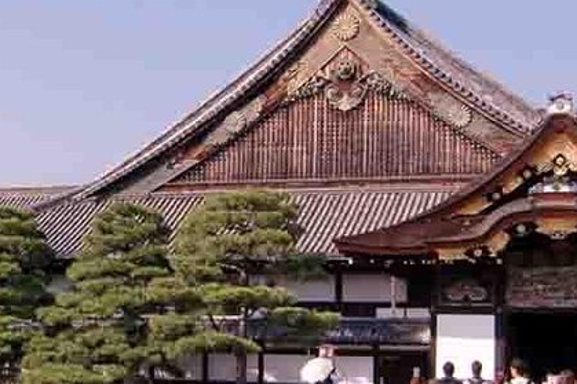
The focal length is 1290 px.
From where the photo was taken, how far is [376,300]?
3381 centimetres

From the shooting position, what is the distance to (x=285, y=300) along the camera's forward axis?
2992cm

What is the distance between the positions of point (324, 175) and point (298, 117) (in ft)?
6.51

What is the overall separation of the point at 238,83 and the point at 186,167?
3025 millimetres

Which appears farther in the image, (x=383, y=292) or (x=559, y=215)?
(x=383, y=292)

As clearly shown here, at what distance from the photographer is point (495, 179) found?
30451 millimetres

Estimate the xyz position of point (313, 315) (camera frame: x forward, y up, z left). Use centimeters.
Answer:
(3010, -290, -58)

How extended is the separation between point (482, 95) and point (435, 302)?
26.9 feet

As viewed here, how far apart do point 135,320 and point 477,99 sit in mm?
11816

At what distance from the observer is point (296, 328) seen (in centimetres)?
3029

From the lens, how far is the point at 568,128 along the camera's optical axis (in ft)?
98.1

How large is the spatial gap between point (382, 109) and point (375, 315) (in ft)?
23.1

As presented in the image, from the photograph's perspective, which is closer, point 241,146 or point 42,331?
point 42,331

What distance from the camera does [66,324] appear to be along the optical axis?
3207 cm

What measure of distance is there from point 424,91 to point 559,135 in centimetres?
783

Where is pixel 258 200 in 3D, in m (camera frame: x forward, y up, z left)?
(30.84, -0.20, 0.73)

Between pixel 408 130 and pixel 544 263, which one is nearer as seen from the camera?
pixel 544 263

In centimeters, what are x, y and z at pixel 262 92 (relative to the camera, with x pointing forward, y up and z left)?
(3902, 300, 79)

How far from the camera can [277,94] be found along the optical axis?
38.8 m

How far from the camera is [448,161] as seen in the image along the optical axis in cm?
3683

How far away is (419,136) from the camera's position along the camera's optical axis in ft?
123
